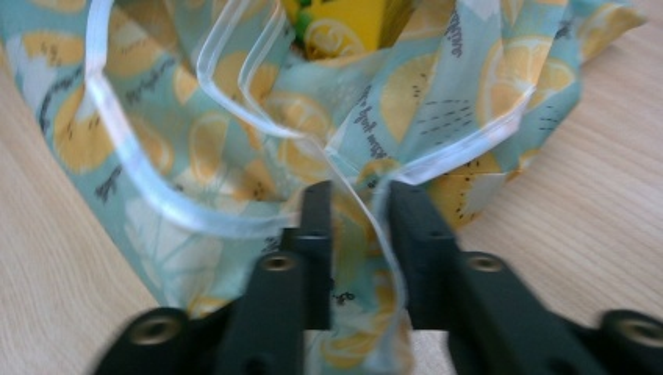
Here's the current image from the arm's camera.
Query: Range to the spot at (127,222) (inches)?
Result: That's 3.8 in.
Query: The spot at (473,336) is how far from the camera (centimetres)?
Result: Somewhere near 5.8 cm.
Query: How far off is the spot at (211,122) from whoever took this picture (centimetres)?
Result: Depth: 14.0 cm.
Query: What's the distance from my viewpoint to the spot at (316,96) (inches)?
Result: I'd estimate 6.0 in.
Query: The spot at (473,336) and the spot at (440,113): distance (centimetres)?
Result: ~6.3 cm
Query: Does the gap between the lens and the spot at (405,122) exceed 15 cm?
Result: no
